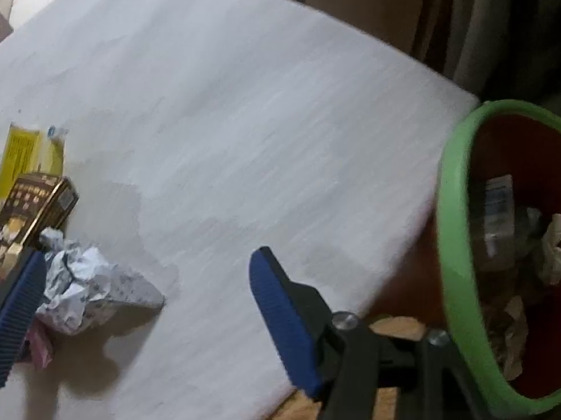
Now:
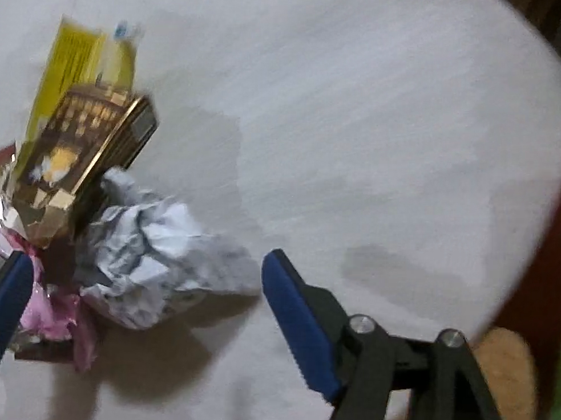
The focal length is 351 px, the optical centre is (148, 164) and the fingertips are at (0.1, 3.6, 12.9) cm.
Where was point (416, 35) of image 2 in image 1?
[284, 95]
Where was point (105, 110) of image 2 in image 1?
[42, 190]
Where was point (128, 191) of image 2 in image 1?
[56, 242]
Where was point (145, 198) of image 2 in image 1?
[70, 246]
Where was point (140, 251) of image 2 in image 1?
[68, 279]
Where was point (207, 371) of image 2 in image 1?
[130, 367]
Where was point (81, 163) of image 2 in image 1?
[26, 226]
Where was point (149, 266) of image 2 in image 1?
[73, 288]
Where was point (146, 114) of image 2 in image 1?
[68, 191]
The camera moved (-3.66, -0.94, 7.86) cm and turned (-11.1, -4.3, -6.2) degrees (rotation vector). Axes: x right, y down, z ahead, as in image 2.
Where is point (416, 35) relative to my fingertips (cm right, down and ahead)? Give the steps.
Same point in image 1: (284, 95)
Lens distortion: too large to triangulate
Depth ≈ 16.7 cm
Right of the camera ≈ 17.5 cm
Down from the camera ≈ -8.4 cm
Offset = (right, down, depth) - fingertips = (17.5, -8.4, 16.7) - (0.1, 3.6, 12.9) = (17.4, -12.0, 3.8) cm
Is that point where the fingertips would close? no
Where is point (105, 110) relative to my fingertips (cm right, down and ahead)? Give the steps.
Same point in image 1: (42, 190)
Lens distortion: too large to triangulate
Depth ≈ 15.7 cm
Right of the camera = (x - centre x) × depth / focal length = (105 - 148) × 15.7 / 351 = -1.9 cm
Down from the camera = (y - centre y) × depth / focal length = (110 - 164) × 15.7 / 351 = -2.4 cm
Offset = (right, down, depth) - fingertips = (-1.9, -2.4, 15.7) - (0.1, 3.6, 12.9) = (-2.0, -6.0, 2.8) cm
Is that point where the fingertips would close? no
